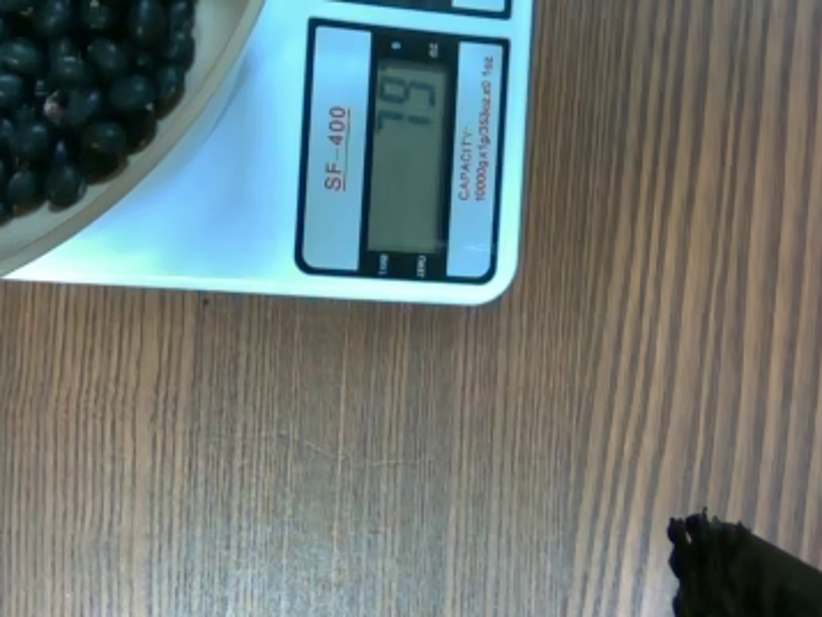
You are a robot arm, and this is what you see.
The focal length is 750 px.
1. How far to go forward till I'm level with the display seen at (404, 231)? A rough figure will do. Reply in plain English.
The axial distance from the jaws to the display seen at (404, 231) is 118 mm.
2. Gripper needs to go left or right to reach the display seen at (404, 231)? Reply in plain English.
To center on the display seen at (404, 231), the arm must translate right.
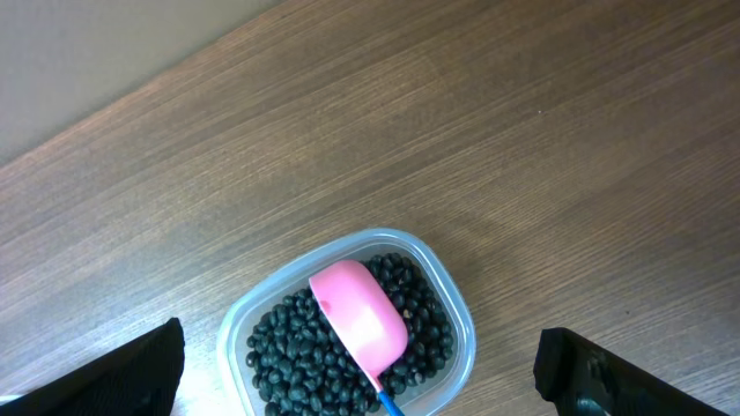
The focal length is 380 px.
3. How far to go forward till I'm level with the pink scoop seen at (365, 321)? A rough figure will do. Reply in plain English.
The axial distance from the jaws to the pink scoop seen at (365, 321) is 96 mm.
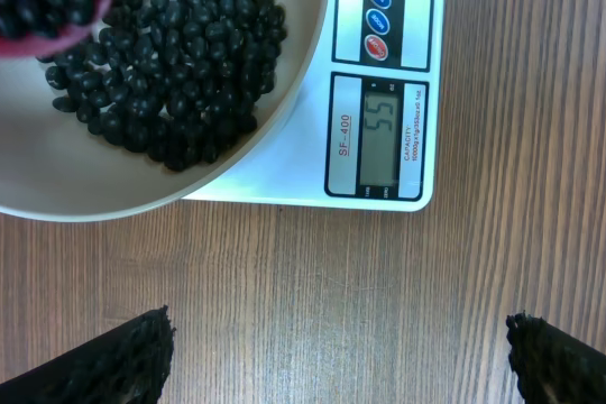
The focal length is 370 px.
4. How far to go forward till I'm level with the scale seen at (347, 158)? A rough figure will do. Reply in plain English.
The axial distance from the jaws to the scale seen at (347, 158) is 120 mm.
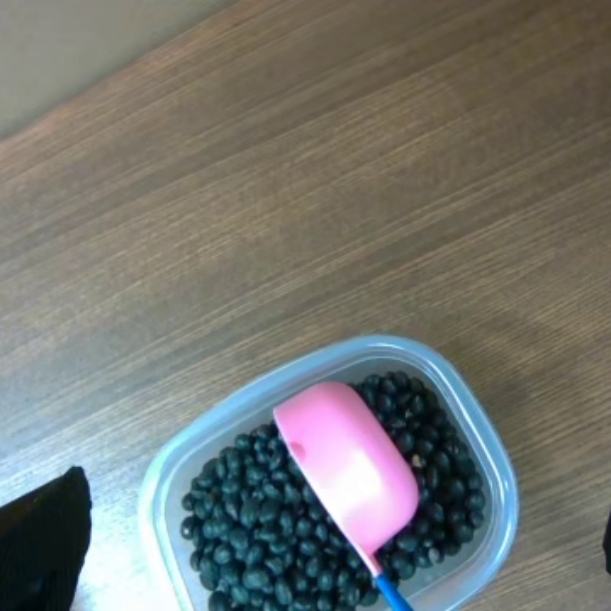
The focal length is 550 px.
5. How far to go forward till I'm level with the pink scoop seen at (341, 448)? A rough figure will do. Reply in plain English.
The axial distance from the jaws to the pink scoop seen at (341, 448) is 100 mm.
